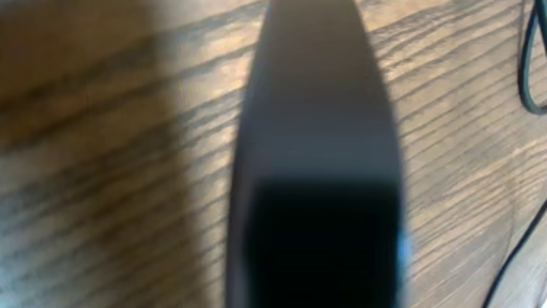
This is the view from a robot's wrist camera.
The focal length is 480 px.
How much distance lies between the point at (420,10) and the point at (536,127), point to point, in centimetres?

18.3 cm

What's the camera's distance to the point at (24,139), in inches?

3.9 in

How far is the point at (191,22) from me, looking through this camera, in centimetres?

11.7 cm

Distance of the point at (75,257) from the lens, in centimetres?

11.5 cm

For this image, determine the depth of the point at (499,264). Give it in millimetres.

366 mm

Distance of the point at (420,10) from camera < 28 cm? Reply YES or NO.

YES

